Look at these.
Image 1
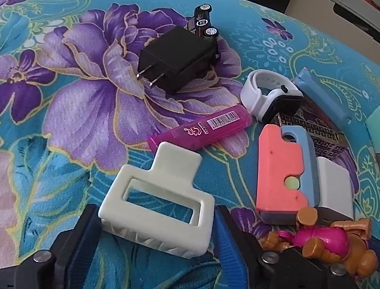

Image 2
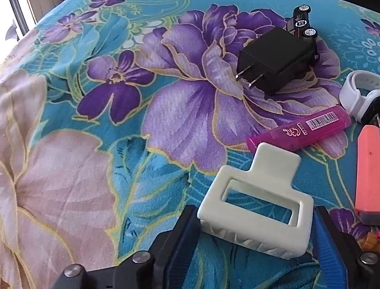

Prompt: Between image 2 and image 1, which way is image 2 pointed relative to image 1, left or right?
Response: left

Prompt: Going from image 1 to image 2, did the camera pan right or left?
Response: left

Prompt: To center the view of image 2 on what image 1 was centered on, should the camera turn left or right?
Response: right

